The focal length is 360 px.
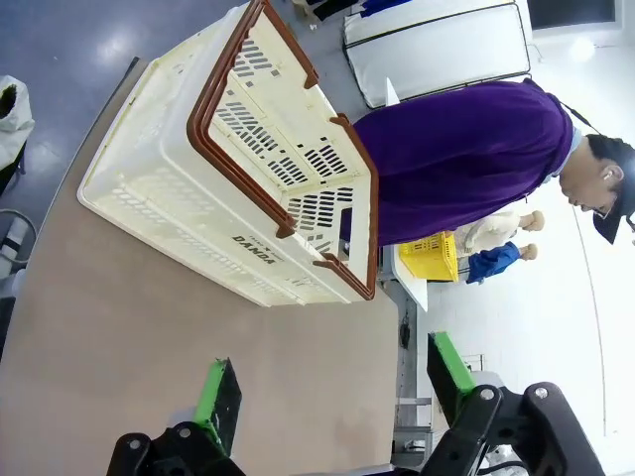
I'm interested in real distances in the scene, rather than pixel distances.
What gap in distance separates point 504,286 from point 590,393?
1.767 m

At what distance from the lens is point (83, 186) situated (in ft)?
1.090

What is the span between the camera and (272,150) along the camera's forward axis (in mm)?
611

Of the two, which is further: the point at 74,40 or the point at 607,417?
the point at 607,417

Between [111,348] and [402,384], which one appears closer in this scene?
[111,348]

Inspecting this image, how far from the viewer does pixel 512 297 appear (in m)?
4.046

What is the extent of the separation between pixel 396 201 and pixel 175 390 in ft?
2.043

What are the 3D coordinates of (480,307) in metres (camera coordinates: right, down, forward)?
(1.977, 0.647, 4.215)

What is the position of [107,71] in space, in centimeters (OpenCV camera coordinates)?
(-95.5, -81.5, 123.0)

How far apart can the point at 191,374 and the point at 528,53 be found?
15.704 ft

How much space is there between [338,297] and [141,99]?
384 millimetres

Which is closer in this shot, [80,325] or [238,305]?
[80,325]

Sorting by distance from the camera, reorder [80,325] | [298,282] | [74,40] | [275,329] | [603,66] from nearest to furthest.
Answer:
[80,325]
[298,282]
[275,329]
[74,40]
[603,66]

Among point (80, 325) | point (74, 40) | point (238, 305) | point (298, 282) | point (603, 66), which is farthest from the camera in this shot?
point (603, 66)

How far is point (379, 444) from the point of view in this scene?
3.407 ft

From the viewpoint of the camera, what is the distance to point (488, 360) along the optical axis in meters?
3.919

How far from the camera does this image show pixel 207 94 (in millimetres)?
262

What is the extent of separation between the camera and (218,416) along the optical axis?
0.356 feet

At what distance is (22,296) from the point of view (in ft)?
0.874

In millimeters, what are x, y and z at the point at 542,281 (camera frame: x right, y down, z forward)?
(2715, 304, 3903)

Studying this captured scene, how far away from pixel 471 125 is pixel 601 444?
13.863 ft

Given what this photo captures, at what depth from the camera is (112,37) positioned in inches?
48.40

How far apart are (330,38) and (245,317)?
385.8 cm
